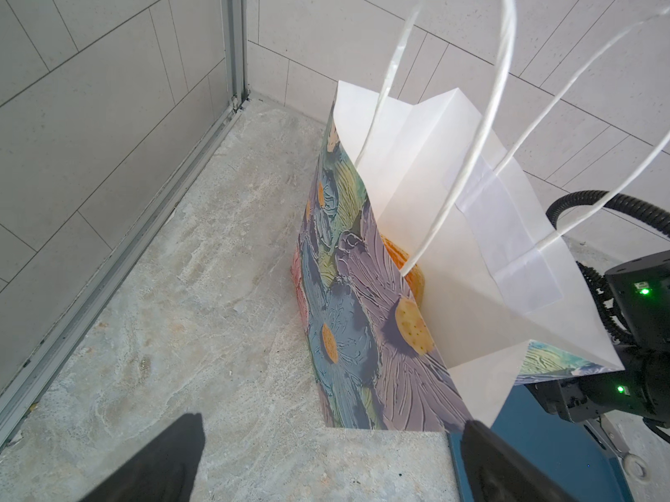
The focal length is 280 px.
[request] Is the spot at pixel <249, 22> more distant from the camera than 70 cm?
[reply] No
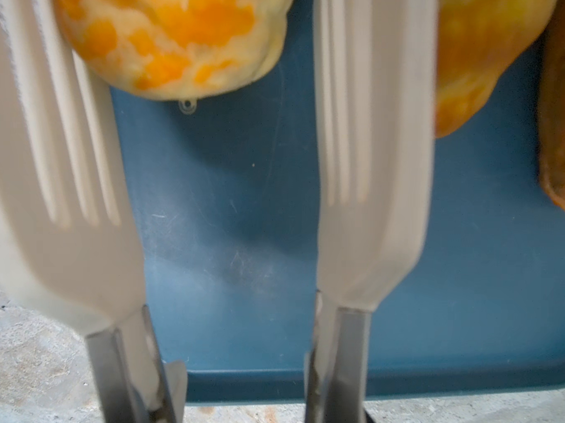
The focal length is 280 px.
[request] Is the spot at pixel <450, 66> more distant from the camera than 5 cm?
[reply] Yes
